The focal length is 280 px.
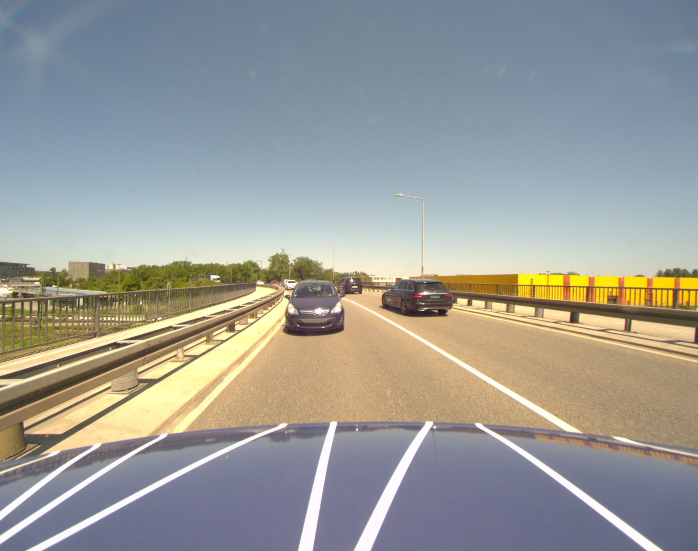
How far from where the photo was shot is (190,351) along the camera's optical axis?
177 inches

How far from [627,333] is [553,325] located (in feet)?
5.59

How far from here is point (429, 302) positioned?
9.89 metres

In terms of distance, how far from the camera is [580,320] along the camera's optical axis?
8.30 meters

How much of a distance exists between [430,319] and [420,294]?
3.54 ft

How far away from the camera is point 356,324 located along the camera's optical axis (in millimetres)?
9759

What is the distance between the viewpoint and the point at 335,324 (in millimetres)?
8004

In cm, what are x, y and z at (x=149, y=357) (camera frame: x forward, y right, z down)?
(341, -251, 103)

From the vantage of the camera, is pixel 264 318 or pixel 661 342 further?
pixel 264 318

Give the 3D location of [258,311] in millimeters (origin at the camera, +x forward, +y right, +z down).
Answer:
(9276, -3052, 1214)

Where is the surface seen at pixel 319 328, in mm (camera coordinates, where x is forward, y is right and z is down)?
(7506, -795, 1427)

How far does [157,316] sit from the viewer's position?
27.8 ft

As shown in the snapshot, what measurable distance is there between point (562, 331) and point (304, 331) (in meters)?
6.80

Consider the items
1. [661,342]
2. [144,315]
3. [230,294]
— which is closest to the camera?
[661,342]

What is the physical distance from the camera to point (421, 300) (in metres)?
9.88

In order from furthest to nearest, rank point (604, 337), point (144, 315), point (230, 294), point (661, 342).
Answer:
1. point (230, 294)
2. point (144, 315)
3. point (604, 337)
4. point (661, 342)

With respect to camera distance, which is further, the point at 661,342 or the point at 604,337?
the point at 604,337

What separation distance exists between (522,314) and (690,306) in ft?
13.1

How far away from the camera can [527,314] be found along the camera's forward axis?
1101 centimetres

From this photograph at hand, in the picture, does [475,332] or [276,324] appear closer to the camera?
[475,332]

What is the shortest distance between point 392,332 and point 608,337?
4.96m

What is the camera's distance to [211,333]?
542 centimetres

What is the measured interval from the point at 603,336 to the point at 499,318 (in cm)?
330
